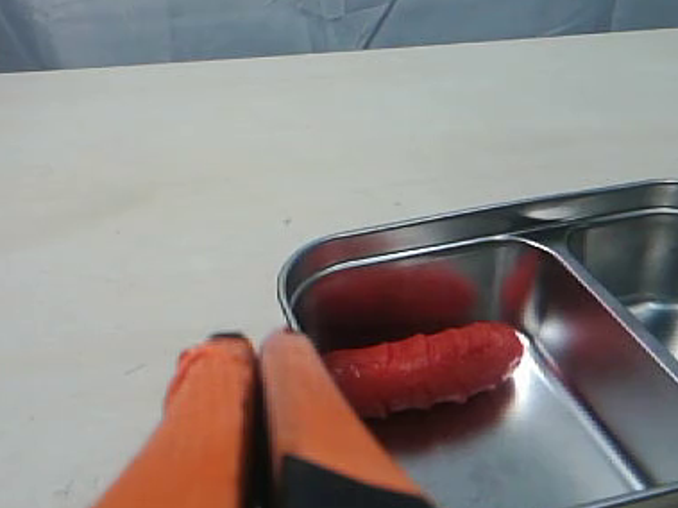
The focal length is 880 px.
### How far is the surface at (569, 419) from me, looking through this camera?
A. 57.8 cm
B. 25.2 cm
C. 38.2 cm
C. 38.2 cm

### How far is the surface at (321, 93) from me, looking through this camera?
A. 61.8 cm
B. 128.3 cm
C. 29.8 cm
A. 61.8 cm

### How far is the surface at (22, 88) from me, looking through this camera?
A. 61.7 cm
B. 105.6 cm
A. 61.7 cm

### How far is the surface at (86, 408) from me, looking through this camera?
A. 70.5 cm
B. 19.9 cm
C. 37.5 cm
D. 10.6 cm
C. 37.5 cm

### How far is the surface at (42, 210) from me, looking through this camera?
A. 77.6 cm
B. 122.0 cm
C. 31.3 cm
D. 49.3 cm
D. 49.3 cm

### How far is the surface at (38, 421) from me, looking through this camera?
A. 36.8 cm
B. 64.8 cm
A. 36.8 cm

